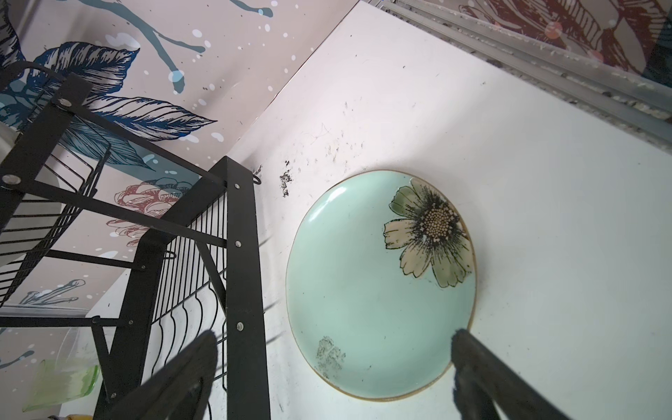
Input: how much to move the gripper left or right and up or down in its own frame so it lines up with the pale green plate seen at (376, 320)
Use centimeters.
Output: 4.1 centimeters right, then 9.8 centimeters down
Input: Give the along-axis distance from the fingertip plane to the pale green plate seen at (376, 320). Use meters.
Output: 0.088 meters
